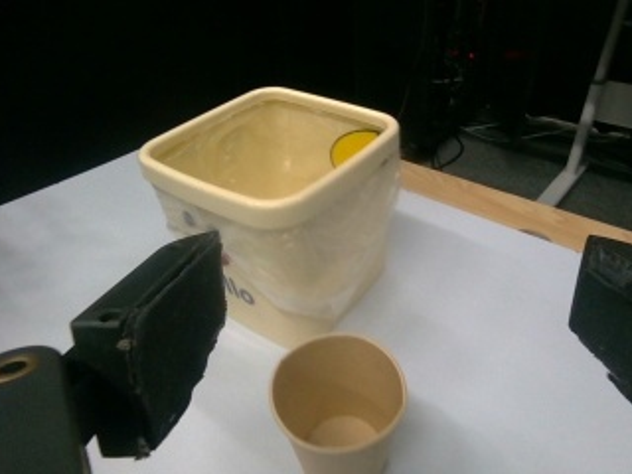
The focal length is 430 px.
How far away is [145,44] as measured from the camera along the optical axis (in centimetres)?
113.3

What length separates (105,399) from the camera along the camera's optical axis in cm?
6.6

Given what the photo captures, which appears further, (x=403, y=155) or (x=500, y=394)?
(x=403, y=155)

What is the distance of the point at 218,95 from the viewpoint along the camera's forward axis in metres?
1.347

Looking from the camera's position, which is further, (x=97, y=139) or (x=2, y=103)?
(x=97, y=139)

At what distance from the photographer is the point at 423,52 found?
158.9 centimetres

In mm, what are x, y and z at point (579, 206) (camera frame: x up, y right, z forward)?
(115, 986, 1517)

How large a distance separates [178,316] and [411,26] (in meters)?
1.705

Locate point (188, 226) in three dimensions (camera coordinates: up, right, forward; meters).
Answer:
(0.008, -0.093, 0.328)

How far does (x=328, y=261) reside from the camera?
291 millimetres

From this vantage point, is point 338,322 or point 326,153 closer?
point 338,322

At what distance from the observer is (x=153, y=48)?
115.0cm

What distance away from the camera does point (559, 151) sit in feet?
5.981

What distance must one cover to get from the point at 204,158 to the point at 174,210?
0.067 m

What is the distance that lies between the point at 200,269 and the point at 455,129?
2082 millimetres

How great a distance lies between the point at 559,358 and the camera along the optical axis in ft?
1.049

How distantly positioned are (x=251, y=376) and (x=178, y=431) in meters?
0.061

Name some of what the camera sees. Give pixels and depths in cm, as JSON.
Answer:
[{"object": "bin", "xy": [277, 202], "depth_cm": 25.9}, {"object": "cup", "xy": [338, 403], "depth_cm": 29.0}]
